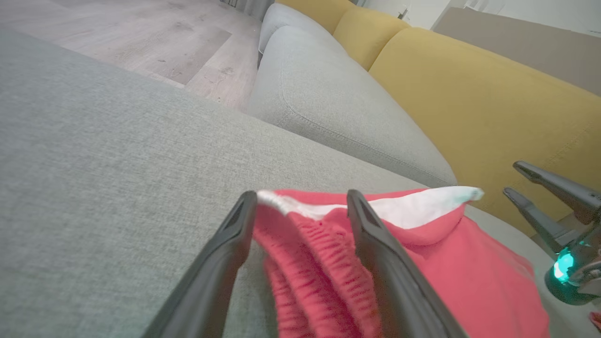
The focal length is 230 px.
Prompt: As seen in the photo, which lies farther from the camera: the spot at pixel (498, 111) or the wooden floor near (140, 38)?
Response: The wooden floor near (140, 38)

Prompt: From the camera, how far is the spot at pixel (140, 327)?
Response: About 82 millimeters

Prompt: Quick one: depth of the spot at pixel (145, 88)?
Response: About 203 millimeters

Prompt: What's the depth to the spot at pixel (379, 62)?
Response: About 1334 millimeters

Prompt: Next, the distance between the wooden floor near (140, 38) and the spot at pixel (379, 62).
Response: About 1262 millimeters

